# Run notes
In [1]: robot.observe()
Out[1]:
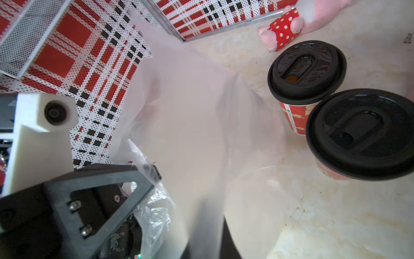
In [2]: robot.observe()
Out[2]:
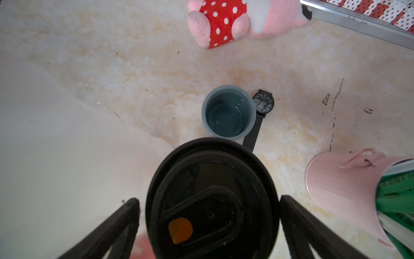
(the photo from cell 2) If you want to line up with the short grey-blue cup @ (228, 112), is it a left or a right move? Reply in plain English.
From what I can see, right.
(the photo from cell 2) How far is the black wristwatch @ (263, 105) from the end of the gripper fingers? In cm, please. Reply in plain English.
I estimate 22.0 centimetres.
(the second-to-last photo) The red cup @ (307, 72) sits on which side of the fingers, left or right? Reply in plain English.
The red cup @ (307, 72)? right.
